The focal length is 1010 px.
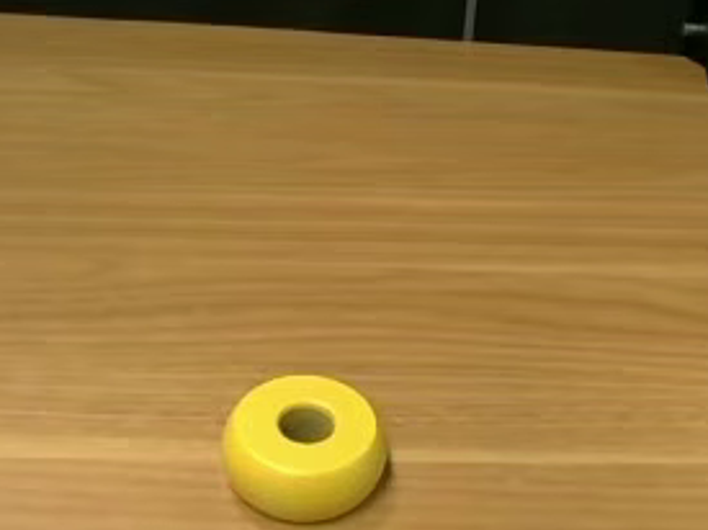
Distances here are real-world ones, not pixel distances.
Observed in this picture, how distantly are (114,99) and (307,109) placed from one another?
0.097 meters

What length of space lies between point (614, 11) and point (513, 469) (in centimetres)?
44.9

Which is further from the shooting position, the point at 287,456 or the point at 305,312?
the point at 305,312

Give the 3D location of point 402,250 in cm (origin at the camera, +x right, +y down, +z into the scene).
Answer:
(2.0, -0.6, 41.5)

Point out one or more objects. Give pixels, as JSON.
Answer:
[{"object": "yellow ring", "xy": [305, 482]}]

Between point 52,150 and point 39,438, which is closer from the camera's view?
point 39,438

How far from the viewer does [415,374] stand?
0.350m

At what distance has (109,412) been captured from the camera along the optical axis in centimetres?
32.3

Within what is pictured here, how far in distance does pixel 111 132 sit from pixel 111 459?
0.710 feet

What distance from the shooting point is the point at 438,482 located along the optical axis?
307 millimetres

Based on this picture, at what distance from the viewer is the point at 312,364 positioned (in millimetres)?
350

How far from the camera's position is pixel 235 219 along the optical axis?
424mm

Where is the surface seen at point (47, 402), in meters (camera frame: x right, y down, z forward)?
(-0.098, 0.044, 0.324)

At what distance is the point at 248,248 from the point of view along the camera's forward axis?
1.332ft

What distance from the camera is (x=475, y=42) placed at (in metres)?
0.672

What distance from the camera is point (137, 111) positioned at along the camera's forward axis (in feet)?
1.641

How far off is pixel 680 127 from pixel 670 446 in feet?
0.845

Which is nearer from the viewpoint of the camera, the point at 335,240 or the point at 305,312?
the point at 305,312
